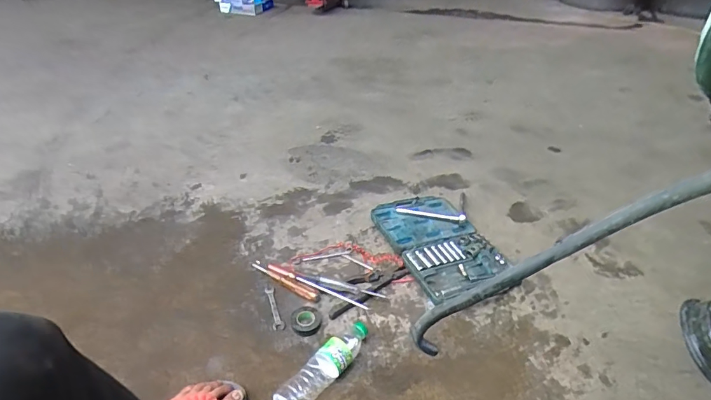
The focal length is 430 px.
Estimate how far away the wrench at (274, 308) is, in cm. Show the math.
Edges: (270, 286), (279, 330)
Real size across the line of sight: about 10.0 cm
Apparent size = sqrt((279 - 270)^2 + (330 - 286)^2) = 45 px
Depth = focal length * real size / apparent size = 430 * 10.0 / 45 = 95.6 cm
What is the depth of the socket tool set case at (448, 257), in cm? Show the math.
Edges: (404, 198), (470, 289)
Real size across the line of sight: about 29.0 cm
Apparent size = sqrt((470 - 404)^2 + (289 - 198)^2) = 112 px
Depth = focal length * real size / apparent size = 430 * 29.0 / 112 = 111.3 cm
